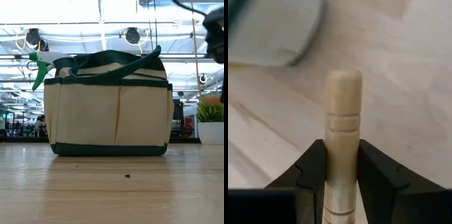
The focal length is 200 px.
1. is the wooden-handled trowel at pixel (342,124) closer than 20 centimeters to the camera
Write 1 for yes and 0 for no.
1
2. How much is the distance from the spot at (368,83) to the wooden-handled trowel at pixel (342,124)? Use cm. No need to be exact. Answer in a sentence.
Between the spot at (368,83) and the wooden-handled trowel at pixel (342,124), the distance is 9 centimeters.
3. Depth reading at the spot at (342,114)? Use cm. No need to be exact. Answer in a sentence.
The camera's distance to the spot at (342,114) comes out to 9 centimeters.
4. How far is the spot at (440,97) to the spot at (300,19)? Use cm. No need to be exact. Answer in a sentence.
The spot at (440,97) and the spot at (300,19) are 12 centimeters apart.
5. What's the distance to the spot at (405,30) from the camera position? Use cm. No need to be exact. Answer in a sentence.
The spot at (405,30) lies at roughly 16 centimeters from the camera.
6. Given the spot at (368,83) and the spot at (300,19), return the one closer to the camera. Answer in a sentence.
Looking at the spot at (368,83) and the spot at (300,19), the camera sits closer to the spot at (300,19).
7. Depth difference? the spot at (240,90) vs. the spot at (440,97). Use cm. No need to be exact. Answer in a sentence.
Along the optical axis, the spot at (240,90) is offset behind the spot at (440,97) by 6 centimeters.
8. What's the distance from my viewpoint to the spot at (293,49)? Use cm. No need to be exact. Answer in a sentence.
The camera sees the spot at (293,49) at a depth of 16 centimeters.
